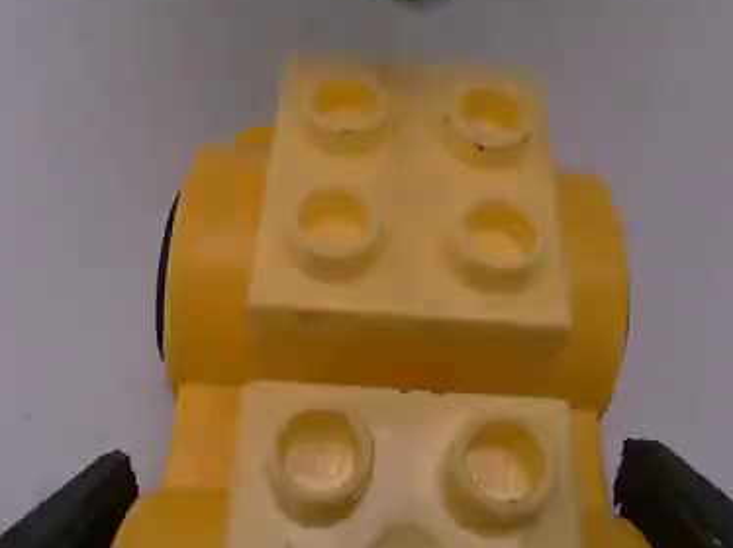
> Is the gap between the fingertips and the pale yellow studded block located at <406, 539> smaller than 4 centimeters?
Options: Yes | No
Yes
